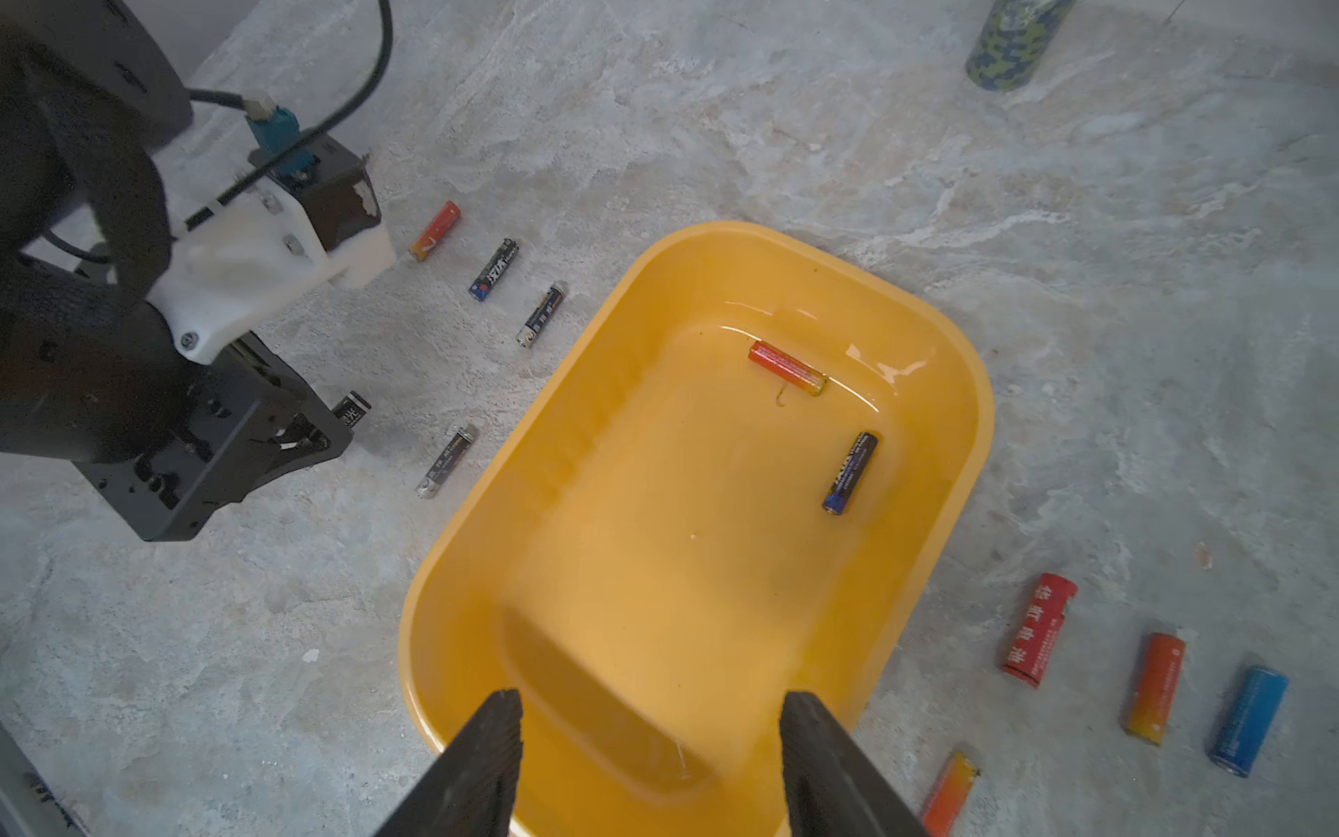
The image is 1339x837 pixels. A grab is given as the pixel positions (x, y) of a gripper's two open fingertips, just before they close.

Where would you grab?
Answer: [[1107, 666], [1188, 708]]

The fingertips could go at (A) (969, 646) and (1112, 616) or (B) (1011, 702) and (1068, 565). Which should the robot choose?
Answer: B

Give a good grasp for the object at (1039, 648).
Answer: [[995, 604], [1074, 651]]

